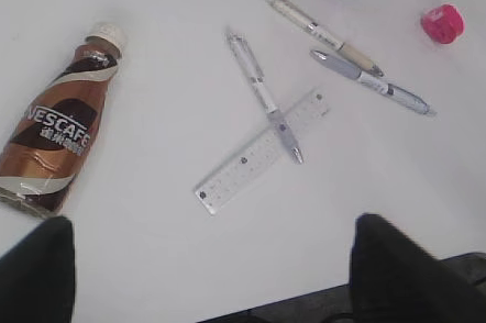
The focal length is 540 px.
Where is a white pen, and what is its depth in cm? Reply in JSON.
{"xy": [241, 49], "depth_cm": 52.0}
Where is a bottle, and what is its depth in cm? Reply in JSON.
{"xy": [33, 174], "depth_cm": 38.4}
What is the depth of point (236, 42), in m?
0.521
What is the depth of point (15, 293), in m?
0.087
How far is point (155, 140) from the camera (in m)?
0.478
